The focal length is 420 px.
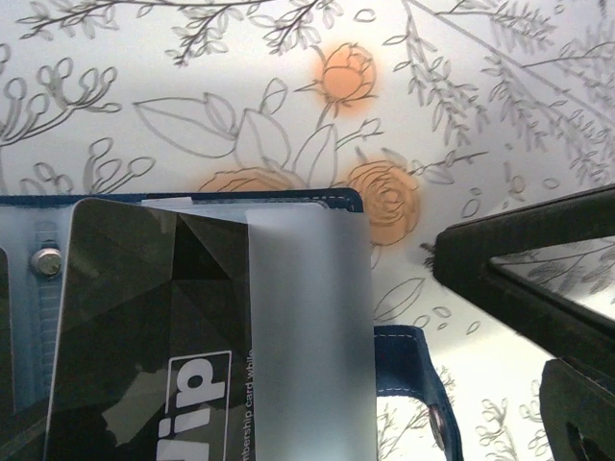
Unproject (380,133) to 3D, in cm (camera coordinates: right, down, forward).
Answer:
(2.3, -3.0, 12.8)

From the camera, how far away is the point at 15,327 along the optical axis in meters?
0.09

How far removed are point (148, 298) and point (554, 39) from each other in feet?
0.55

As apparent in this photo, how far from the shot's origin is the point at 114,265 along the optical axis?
7.5 cm

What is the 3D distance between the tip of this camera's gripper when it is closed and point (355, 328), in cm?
1.6

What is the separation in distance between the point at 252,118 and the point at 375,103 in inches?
1.53

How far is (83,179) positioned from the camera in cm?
10.3

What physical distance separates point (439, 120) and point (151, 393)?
0.371 ft

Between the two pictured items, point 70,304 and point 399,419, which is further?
point 399,419

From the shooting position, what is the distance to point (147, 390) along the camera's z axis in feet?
0.25

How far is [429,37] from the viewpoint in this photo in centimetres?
13.4

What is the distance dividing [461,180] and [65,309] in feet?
0.38

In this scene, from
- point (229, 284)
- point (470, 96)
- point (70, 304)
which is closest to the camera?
point (70, 304)

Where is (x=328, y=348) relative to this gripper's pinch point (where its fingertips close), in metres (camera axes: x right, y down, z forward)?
(-0.004, -0.005, 0.008)

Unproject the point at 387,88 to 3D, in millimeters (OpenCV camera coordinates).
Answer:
(25, -44, 129)

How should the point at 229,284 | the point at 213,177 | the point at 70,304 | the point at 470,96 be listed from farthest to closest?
the point at 470,96
the point at 213,177
the point at 229,284
the point at 70,304

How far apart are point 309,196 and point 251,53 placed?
0.139 feet

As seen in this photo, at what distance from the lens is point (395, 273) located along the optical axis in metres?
0.13

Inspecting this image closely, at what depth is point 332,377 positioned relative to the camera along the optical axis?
0.10 metres

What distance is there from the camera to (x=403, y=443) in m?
0.13

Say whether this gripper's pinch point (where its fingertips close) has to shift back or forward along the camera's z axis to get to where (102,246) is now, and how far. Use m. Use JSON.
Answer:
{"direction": "back", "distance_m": 0.021}

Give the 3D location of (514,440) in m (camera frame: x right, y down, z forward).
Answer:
(0.074, 0.075, 0.142)

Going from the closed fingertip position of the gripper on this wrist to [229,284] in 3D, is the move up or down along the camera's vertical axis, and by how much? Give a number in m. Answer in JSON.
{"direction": "up", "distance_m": 0.022}

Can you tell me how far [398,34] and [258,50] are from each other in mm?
46

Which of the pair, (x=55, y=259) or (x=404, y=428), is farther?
(x=404, y=428)

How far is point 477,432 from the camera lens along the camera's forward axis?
0.14 metres

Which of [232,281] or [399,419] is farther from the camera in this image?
[399,419]
